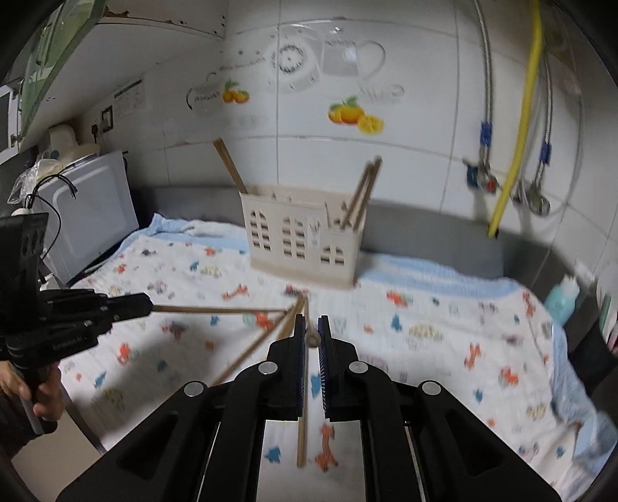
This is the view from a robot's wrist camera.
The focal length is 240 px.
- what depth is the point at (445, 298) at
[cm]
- Approx. 36.5 cm
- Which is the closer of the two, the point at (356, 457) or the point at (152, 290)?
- The point at (356, 457)
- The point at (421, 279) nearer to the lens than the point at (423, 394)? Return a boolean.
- False
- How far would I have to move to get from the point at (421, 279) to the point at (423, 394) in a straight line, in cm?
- Approx. 39.7 cm
